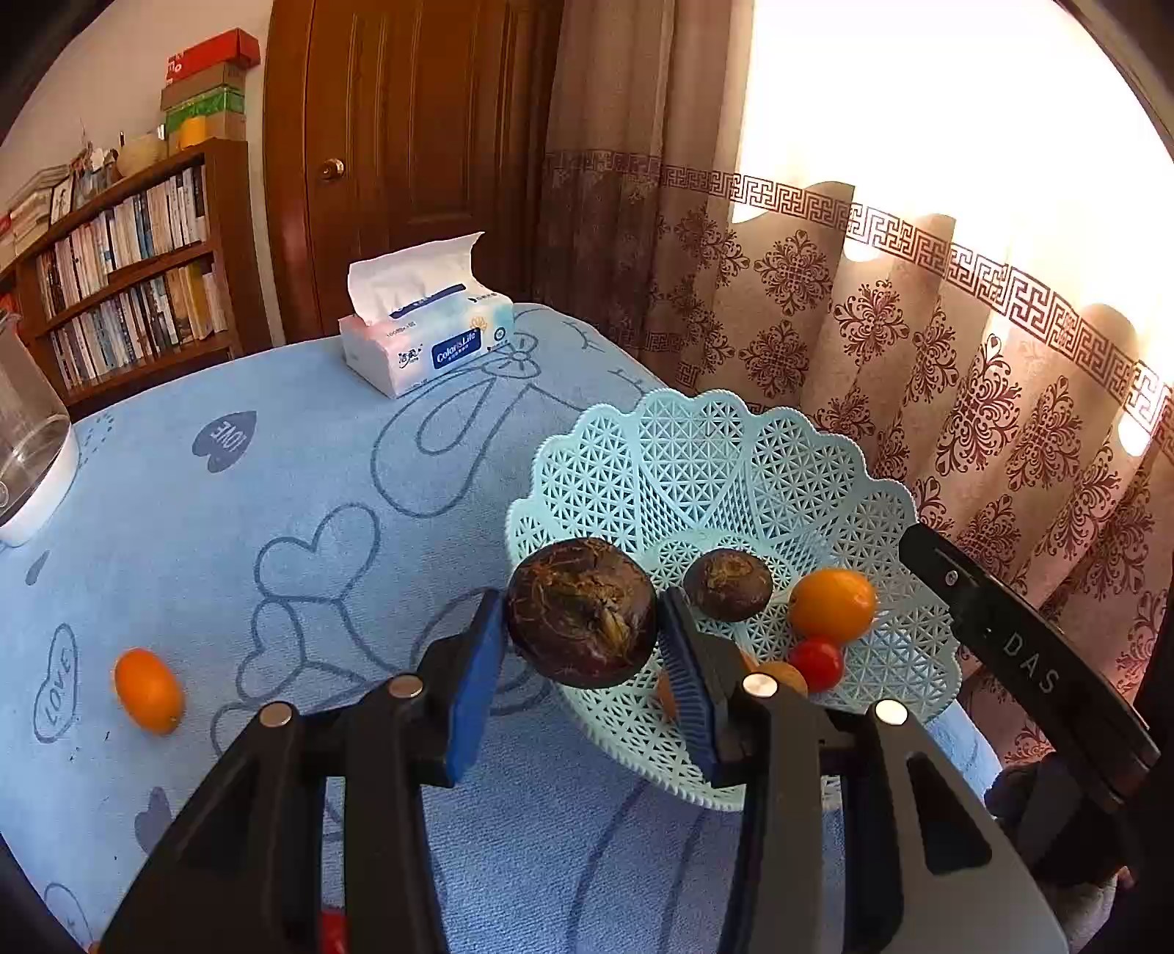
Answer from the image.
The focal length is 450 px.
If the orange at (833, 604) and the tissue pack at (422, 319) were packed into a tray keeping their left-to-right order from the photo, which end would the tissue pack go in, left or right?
left

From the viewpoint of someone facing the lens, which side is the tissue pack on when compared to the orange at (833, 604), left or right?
right

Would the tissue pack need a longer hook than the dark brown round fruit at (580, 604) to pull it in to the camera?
yes

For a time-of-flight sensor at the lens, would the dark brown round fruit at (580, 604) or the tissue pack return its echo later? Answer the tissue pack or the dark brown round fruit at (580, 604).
the tissue pack

